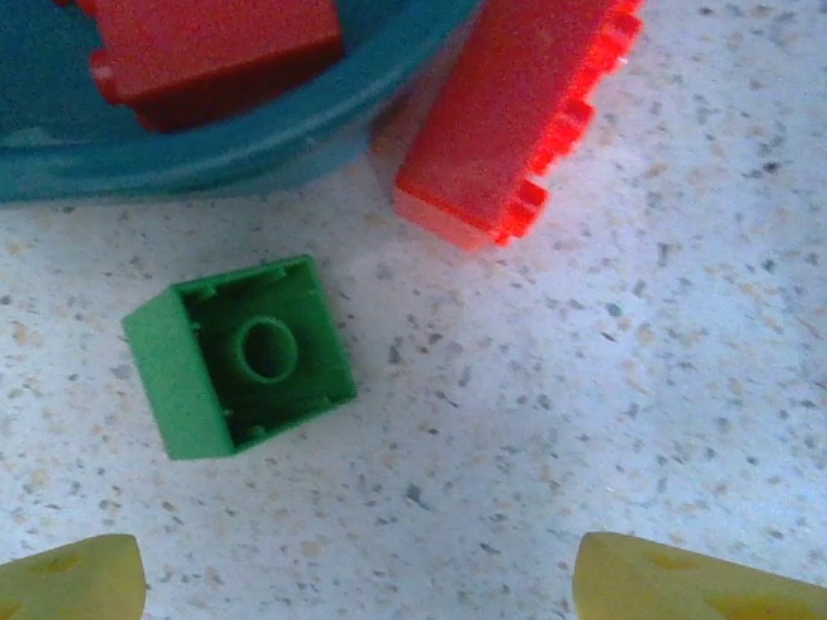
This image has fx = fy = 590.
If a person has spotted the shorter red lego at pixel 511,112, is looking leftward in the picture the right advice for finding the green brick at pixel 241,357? yes
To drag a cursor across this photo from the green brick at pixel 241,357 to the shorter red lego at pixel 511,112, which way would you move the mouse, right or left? right
